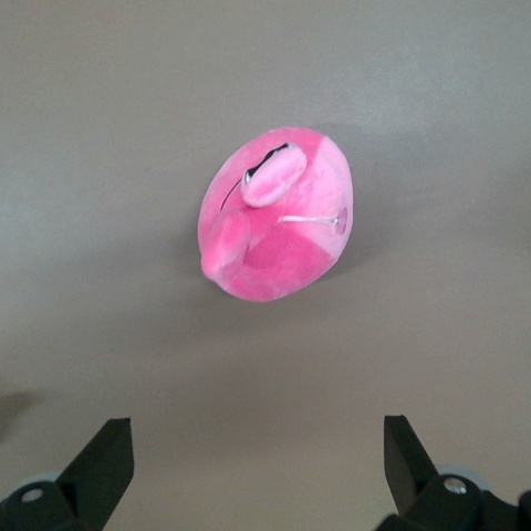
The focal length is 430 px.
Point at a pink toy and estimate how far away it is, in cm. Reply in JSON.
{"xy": [274, 216], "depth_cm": 37.3}
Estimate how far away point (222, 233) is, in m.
0.357
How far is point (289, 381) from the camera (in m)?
0.577
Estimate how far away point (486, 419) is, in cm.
57.5
